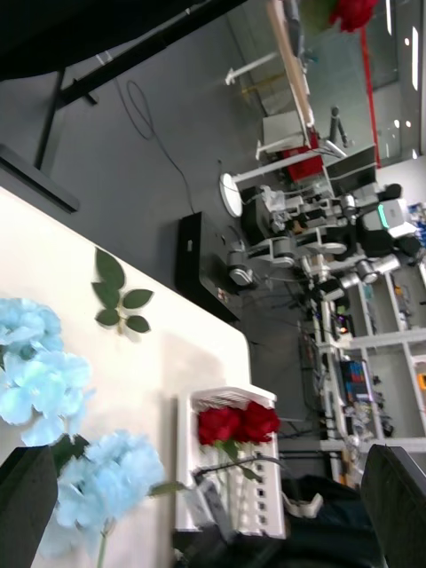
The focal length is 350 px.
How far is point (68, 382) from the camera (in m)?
0.321
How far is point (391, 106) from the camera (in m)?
5.468
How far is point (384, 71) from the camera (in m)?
5.289
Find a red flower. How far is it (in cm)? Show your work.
Pixel: (212, 424)
Edges: (198, 426), (238, 426)
Apparent span = 238 - 198 = 40 px
True span ≈ 8.0 cm
Distance = focal length * true span / apparent span = 350 * 8.0 / 40 = 70.0 cm
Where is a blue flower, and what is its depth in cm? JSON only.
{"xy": [22, 326], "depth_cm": 32.3}
